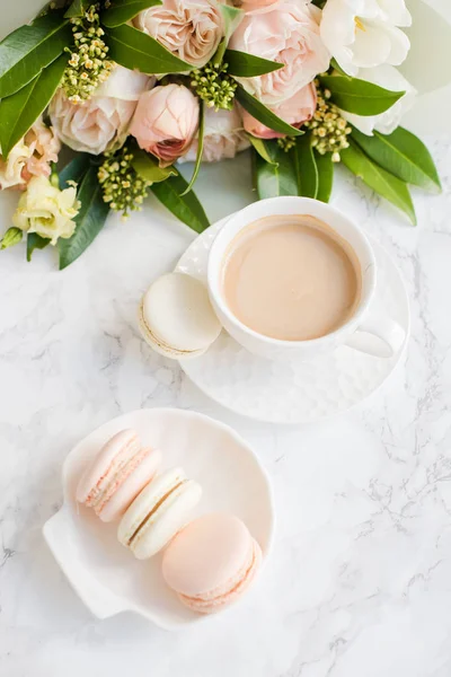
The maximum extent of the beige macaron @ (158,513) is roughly 5.3cm.
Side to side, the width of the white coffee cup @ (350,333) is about 9.8cm.
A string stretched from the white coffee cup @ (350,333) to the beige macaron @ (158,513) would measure 15.7cm.
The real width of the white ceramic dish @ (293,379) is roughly 14.2cm.
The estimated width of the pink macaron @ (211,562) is 5.1cm.
